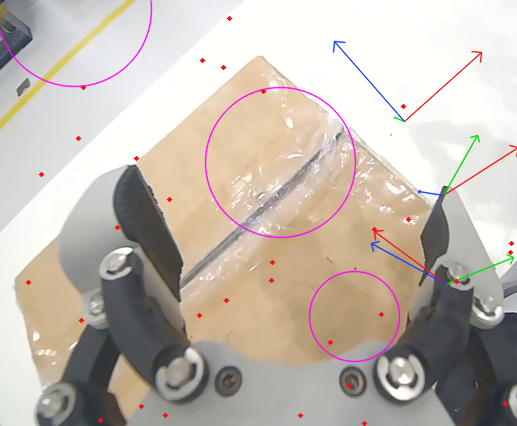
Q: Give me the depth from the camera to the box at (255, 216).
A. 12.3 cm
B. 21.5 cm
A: B.
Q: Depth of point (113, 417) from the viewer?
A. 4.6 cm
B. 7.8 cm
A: B.
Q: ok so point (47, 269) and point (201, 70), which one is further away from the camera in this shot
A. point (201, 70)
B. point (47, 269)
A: A.
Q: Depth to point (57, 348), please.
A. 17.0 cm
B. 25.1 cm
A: B.
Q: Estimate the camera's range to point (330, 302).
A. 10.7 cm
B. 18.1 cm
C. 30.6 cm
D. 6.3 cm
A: B.
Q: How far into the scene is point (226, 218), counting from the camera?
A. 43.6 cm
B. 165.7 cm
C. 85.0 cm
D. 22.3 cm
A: D.
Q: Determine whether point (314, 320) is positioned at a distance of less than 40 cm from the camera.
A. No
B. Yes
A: B.
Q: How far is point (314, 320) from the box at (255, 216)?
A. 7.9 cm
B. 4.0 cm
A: A.
